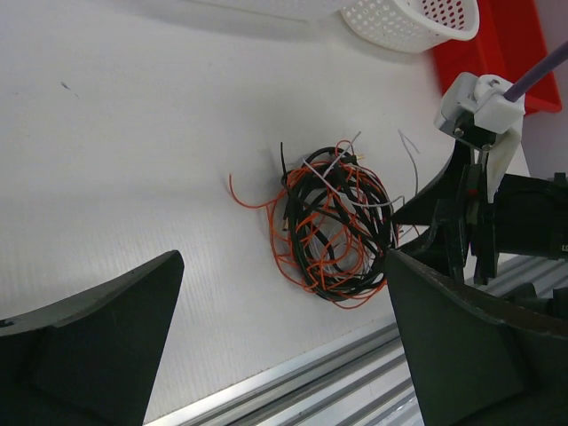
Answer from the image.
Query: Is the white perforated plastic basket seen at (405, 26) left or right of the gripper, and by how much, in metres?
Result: Right by 0.153 metres
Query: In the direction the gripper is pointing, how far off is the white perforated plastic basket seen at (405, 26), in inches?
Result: 15.3 inches
